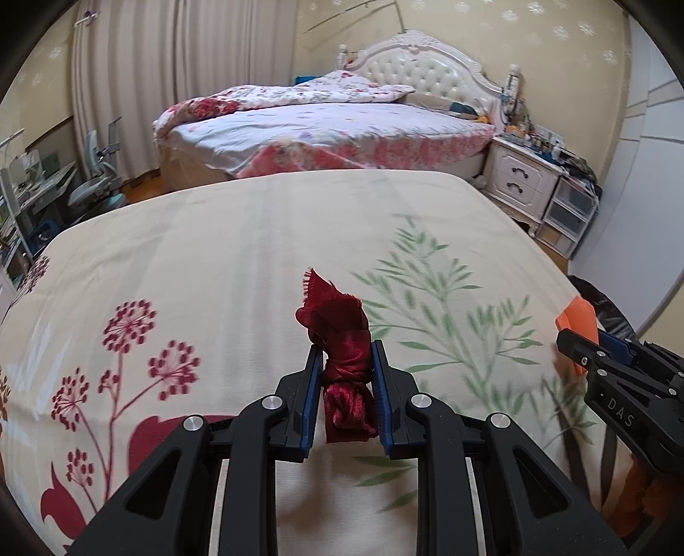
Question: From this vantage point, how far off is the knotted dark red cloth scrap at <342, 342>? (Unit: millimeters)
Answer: 107 millimetres.

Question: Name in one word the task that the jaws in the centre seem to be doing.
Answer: Gripping

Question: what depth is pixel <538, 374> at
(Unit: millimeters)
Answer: 147 millimetres.

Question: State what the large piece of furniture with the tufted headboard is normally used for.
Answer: It is normally used for sleeping on.

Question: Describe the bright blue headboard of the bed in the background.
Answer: The headboard is cream or white, not blue.

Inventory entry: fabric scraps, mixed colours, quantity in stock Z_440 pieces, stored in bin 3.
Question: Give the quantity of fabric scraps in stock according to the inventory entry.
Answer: The quantity of fabric scraps in stock is Z_440 pieces.

